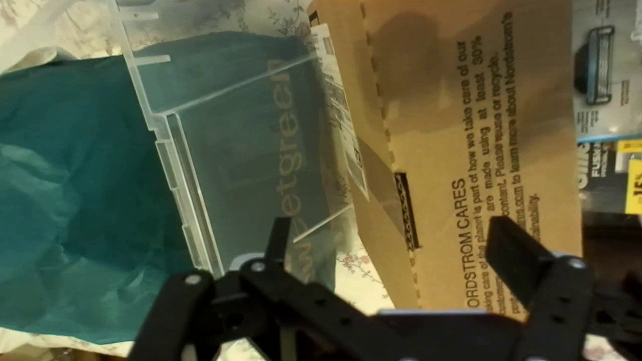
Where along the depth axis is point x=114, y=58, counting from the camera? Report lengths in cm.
Maybe 32.9 centimeters.
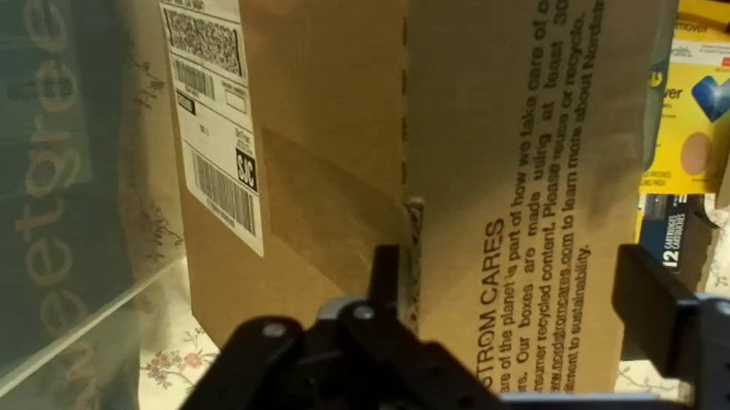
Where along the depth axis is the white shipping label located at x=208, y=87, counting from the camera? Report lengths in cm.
Maybe 28.1 centimeters.
